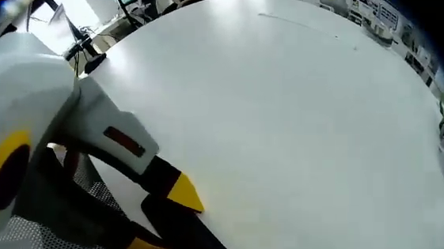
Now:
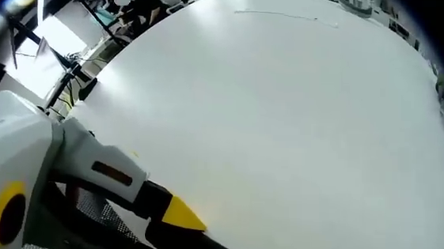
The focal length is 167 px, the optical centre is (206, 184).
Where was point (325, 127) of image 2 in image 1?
[326, 139]
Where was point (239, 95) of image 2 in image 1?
[249, 94]
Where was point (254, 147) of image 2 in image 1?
[258, 145]
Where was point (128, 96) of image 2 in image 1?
[137, 77]
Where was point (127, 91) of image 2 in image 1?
[136, 71]
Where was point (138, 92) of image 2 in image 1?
[148, 74]
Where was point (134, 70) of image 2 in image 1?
[145, 52]
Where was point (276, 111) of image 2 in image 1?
[283, 116]
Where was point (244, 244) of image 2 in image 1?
[237, 236]
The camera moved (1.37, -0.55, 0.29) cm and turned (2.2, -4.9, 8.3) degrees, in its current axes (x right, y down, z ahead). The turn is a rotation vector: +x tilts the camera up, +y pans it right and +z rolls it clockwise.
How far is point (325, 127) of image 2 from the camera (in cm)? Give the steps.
Match in image 1: (326, 139)
Lens distortion: too large to triangulate
Estimated depth ≈ 13.3 cm
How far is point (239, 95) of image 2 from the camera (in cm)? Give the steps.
Match in image 1: (249, 94)
Lens distortion: too large to triangulate
Estimated depth ≈ 17.9 cm
